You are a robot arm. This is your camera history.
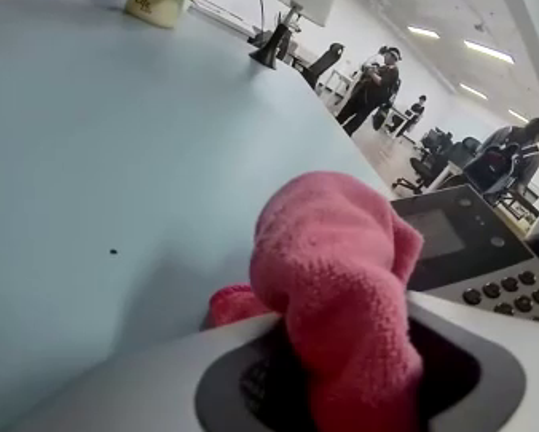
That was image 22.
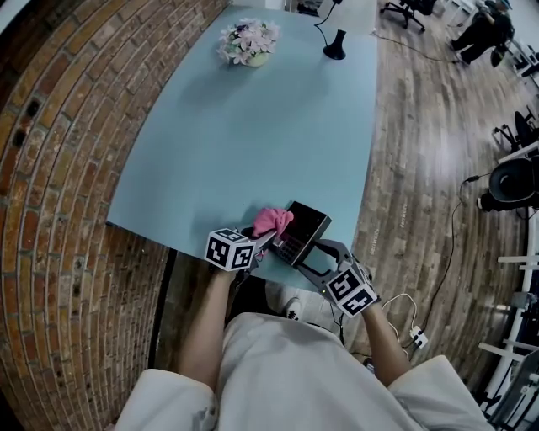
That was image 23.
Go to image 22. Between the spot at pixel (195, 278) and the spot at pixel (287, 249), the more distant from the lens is the spot at pixel (195, 278).
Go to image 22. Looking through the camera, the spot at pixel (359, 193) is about 0.098 meters away.
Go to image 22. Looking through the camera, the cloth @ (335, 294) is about 0.069 meters away.
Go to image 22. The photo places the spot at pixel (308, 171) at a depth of 0.295 meters.
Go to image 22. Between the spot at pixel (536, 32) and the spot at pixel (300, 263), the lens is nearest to the spot at pixel (300, 263).
